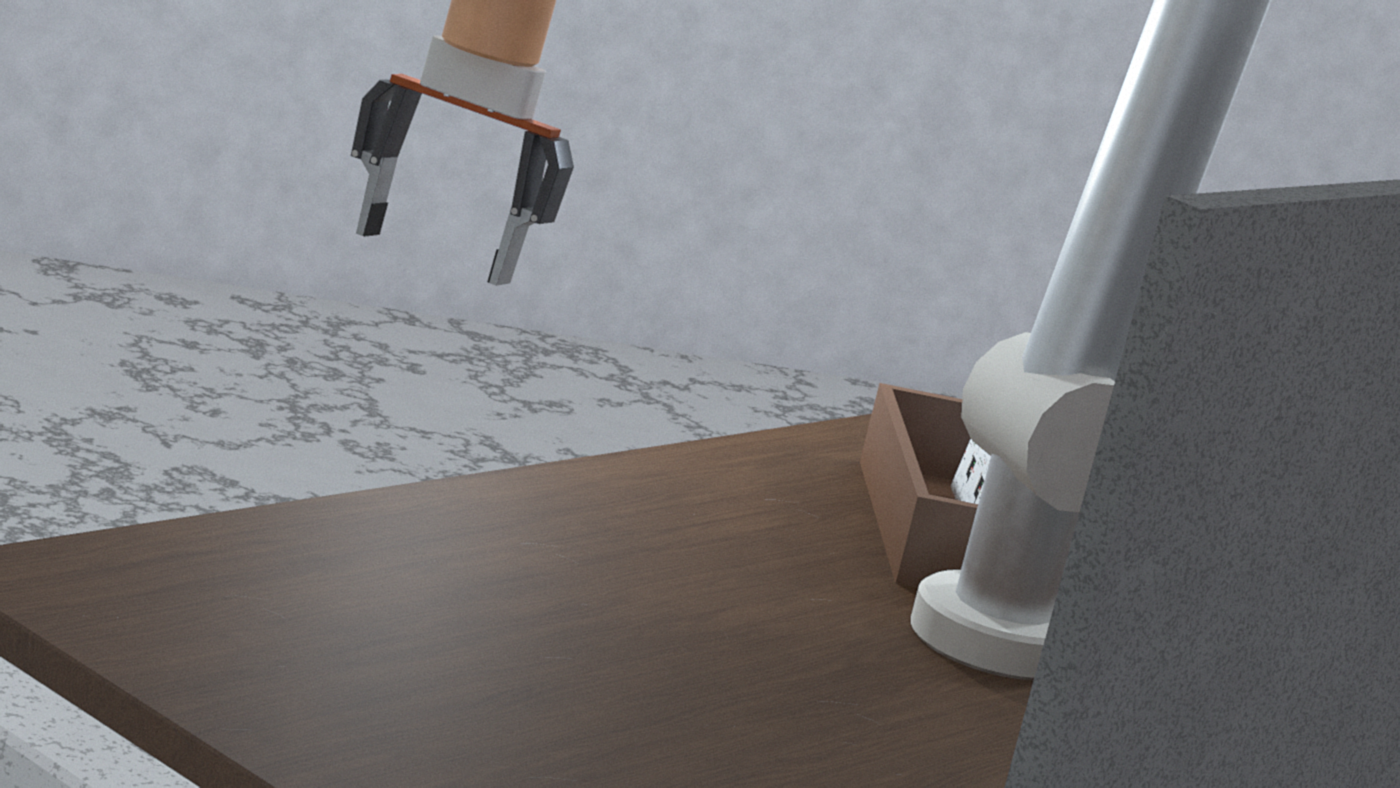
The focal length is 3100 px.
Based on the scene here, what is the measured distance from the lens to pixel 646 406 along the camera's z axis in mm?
5628

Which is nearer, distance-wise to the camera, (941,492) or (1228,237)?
(1228,237)

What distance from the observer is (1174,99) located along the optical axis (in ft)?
7.33

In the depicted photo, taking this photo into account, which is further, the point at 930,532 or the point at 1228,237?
the point at 930,532

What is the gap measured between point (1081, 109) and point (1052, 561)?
3.78 metres

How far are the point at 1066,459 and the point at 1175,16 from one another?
1.088 ft

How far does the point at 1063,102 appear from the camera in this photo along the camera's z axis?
6007mm

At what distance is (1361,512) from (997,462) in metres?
0.68

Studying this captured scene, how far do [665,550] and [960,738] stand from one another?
0.34 metres

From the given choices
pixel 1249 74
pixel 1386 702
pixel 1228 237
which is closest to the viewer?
pixel 1228 237

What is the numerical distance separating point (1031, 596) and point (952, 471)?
0.43m

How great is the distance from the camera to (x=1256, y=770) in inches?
66.15

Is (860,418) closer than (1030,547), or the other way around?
(1030,547)

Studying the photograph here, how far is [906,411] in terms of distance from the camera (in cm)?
273.2

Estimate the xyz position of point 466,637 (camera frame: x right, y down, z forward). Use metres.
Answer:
(-0.163, 0.170, 2.167)

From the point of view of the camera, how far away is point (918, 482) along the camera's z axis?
248.3 centimetres

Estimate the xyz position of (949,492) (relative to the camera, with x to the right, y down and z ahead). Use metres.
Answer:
(0.219, 0.086, 2.717)

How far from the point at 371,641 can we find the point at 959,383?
4108mm

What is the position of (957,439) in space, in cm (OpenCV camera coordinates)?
(22.8, 4.0, 274.3)

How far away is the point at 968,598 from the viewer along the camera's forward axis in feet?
7.72

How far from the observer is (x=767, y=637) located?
7.528 ft

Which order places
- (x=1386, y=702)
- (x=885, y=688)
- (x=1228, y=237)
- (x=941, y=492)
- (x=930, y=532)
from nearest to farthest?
1. (x=1228, y=237)
2. (x=1386, y=702)
3. (x=885, y=688)
4. (x=930, y=532)
5. (x=941, y=492)

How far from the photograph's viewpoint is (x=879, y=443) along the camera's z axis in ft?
8.77
